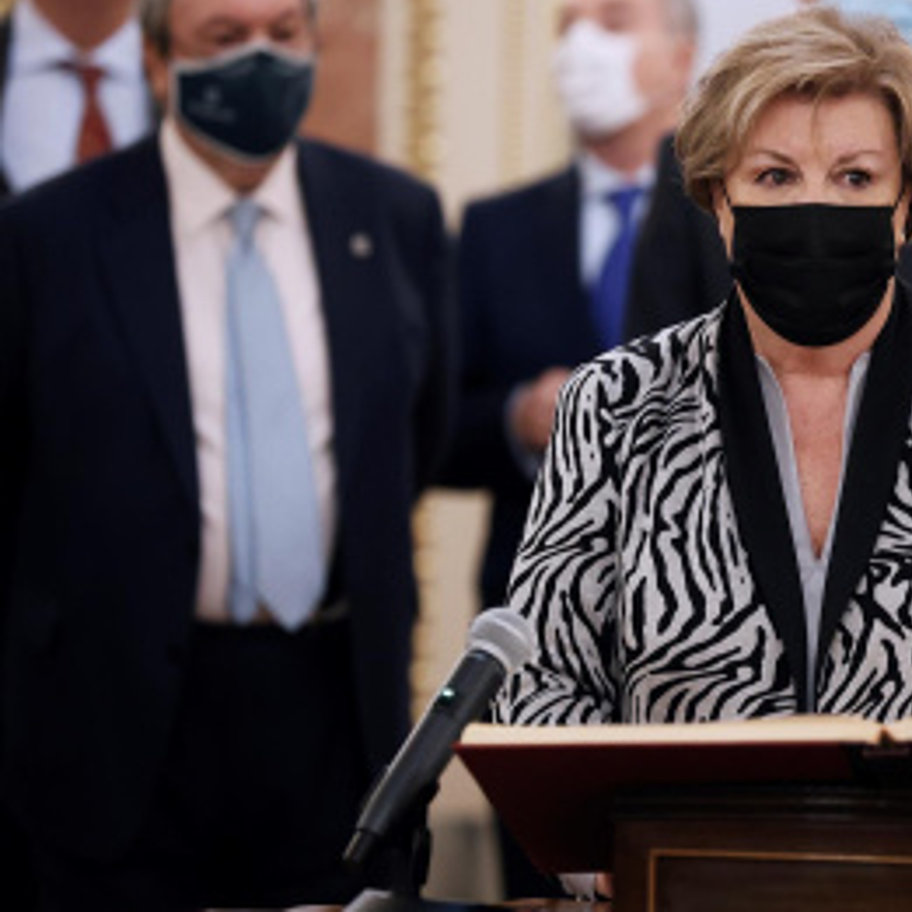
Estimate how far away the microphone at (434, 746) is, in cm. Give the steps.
Opposite edges: (525, 619), (344, 859)
Real size across the line of sight ~ 25.9 cm
Size in pixels = sqrt((525 - 344)**2 + (859 - 619)**2) = 301 px
Focal length ~ 5460 px
Depth = focal length * real size / size in pixels = 5460 * 25.9 / 301 = 469.8 cm
